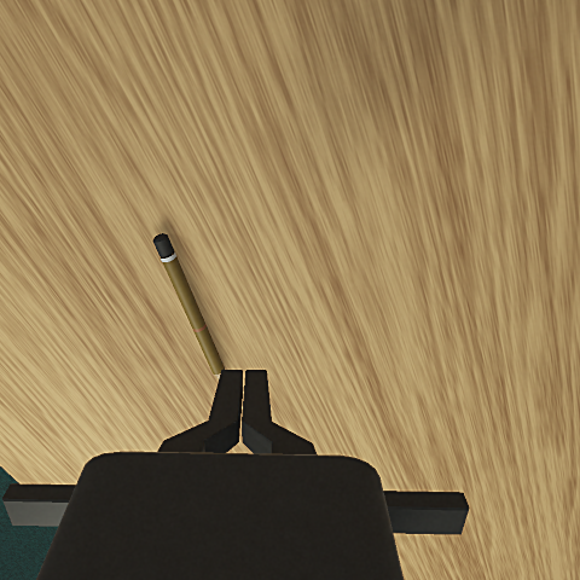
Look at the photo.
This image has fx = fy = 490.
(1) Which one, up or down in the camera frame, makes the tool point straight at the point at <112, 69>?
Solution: up
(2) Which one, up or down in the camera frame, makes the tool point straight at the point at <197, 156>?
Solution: up
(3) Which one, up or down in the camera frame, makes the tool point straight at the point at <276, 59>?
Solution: up
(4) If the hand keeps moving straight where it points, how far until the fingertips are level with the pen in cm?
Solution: 6
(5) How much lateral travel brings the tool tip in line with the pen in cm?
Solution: 3 to the left
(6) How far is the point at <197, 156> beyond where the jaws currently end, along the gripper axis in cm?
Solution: 6
